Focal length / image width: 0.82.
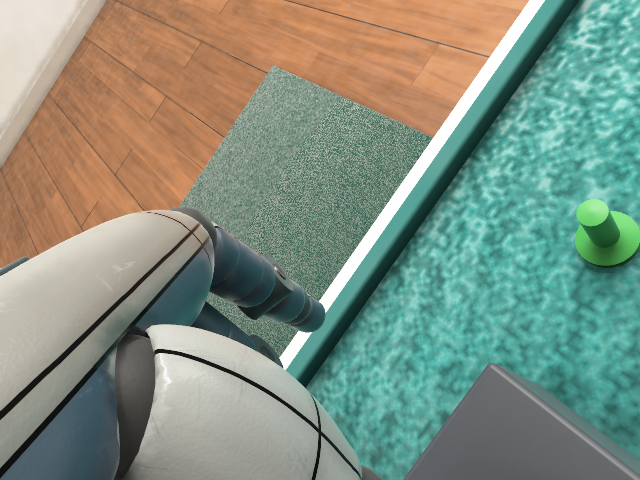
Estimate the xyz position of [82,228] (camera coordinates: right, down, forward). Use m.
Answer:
(-1.060, -0.051, 2.359)

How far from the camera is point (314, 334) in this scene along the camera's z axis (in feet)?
0.848

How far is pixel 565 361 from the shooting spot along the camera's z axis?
7.73 inches

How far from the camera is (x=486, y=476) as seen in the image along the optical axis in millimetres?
152

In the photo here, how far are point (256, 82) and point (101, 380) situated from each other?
1967mm

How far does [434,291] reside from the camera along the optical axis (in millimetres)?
239

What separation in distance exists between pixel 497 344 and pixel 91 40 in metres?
3.477

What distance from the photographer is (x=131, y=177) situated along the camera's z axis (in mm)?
2252

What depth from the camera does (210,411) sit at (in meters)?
0.077

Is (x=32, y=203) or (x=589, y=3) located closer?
(x=589, y=3)

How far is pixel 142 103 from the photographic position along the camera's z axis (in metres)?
2.436

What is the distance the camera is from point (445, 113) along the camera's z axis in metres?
1.364

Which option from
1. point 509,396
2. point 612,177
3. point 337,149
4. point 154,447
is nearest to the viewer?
point 154,447

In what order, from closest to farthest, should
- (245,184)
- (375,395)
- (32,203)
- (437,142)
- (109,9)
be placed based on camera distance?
(375,395), (437,142), (245,184), (32,203), (109,9)

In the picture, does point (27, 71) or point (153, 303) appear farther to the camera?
point (27, 71)

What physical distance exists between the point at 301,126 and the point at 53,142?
191.5 cm

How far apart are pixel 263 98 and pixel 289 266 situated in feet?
2.226

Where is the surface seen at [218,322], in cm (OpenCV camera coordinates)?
(-2.9, 2.3, 15.0)

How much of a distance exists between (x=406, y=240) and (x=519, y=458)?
12.3 cm

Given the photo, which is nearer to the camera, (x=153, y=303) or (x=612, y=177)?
(x=153, y=303)

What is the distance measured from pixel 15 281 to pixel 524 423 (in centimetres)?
13.5

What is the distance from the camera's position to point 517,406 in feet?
0.504

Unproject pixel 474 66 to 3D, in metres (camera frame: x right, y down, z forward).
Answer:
(0.398, -0.447, 1.361)
